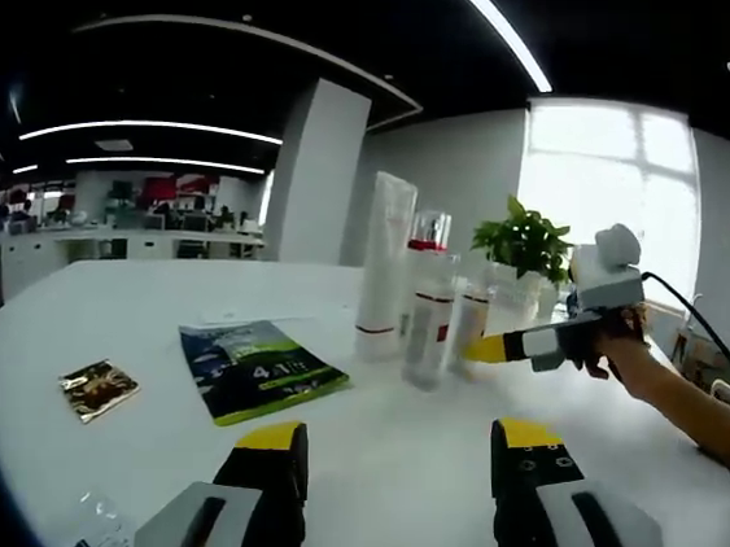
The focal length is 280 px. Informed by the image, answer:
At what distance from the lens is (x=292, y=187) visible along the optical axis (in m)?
2.376

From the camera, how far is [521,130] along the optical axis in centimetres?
200.5

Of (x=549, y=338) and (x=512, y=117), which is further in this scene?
(x=512, y=117)

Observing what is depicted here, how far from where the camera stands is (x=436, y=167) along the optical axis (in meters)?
2.633

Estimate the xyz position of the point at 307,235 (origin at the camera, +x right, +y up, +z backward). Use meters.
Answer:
(-0.537, 0.361, -2.531)

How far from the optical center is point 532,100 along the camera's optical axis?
191.2 centimetres

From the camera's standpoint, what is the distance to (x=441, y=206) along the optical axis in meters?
2.561

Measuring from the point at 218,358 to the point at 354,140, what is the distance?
2866 mm

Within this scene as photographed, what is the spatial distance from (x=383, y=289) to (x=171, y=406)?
0.690 ft

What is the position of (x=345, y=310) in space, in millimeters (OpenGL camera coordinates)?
(-33, -61, -452)

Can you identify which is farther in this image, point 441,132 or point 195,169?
point 195,169

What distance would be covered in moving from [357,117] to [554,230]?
2.543 metres

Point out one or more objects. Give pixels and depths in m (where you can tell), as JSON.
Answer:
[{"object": "green packet", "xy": [261, 367], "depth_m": 0.214}, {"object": "red collar", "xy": [427, 246]}, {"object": "tall white tube", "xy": [384, 262], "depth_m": 0.259}, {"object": "potted plant", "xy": [525, 244], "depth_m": 0.773}, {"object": "white table", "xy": [158, 307], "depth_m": 0.302}, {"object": "small brown sachet", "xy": [97, 390]}]

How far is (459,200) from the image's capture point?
2.431 meters

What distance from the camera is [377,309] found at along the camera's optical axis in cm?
26.5

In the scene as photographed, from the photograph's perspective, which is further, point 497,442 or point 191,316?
point 191,316

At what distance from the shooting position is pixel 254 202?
457.5 cm

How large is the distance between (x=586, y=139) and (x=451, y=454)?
2.665 m
